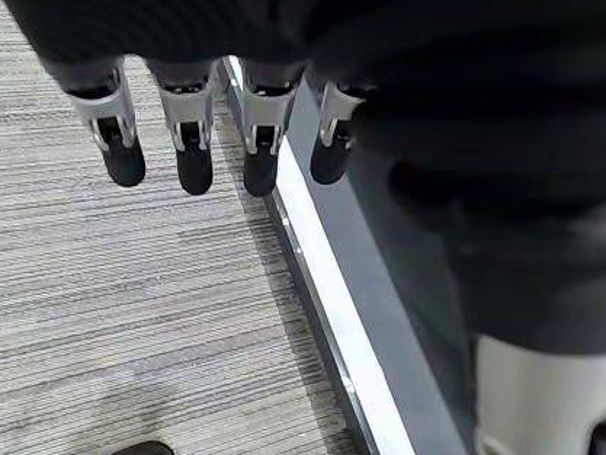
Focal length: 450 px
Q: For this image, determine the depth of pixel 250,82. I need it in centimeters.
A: 10.8 centimeters
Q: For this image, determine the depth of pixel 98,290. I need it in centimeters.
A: 61.3 centimeters
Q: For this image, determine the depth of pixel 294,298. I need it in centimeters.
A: 70.6 centimeters
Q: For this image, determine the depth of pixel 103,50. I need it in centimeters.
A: 6.9 centimeters
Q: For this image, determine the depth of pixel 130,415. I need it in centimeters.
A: 54.8 centimeters
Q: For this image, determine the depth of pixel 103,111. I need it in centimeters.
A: 11.8 centimeters
